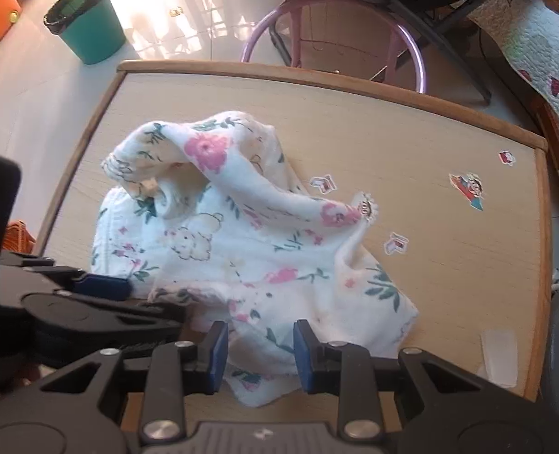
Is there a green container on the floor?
Yes, a green container stands on the floor near the top left.
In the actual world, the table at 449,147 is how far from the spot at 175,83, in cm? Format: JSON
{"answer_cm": 28.8}
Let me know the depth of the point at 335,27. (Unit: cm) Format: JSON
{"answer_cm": 63.1}
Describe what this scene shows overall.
A white cloth with pink flowers and green leaves lies crumpled on a light brown tabletop with a wooden edge. A few small stickers are scattered on the table, and black gripper parts reach in from the bottom and left. Behind the table are a green bin and a curved purple metal frame on a pale floor.
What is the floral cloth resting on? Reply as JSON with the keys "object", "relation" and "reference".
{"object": "floral cloth", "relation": "on", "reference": "table"}
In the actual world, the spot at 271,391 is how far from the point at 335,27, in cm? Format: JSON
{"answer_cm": 68.9}
